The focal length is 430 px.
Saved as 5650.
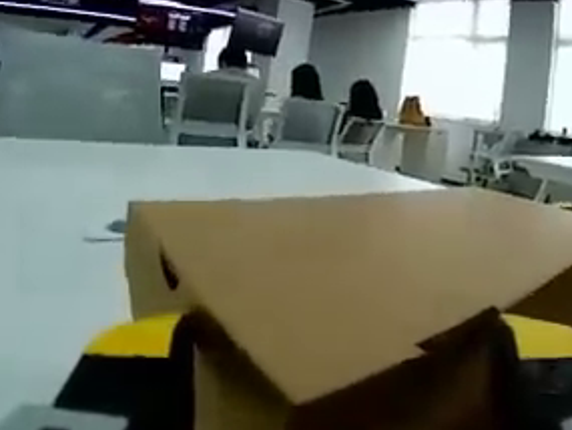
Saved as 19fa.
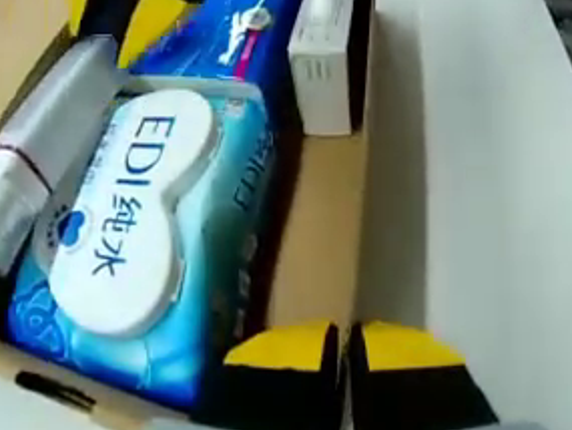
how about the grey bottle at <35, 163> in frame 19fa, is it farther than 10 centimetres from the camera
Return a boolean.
true
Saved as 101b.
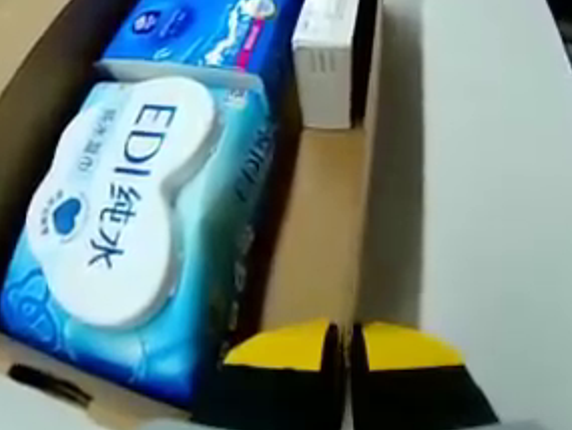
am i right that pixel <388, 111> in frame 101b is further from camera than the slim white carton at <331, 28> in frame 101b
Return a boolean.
true
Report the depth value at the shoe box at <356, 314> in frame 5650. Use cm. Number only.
11.7
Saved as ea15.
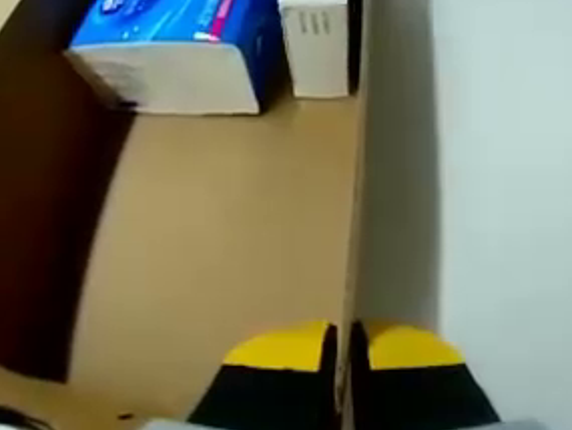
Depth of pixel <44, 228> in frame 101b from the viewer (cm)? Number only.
15.1
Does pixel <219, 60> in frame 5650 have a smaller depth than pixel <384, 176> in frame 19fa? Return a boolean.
false
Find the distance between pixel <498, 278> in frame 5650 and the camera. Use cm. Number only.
14.9
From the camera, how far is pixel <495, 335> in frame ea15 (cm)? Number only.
16.6
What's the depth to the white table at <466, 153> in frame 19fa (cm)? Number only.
22.6
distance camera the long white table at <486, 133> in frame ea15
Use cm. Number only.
20.1
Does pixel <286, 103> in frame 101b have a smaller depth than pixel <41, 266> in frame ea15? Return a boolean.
false
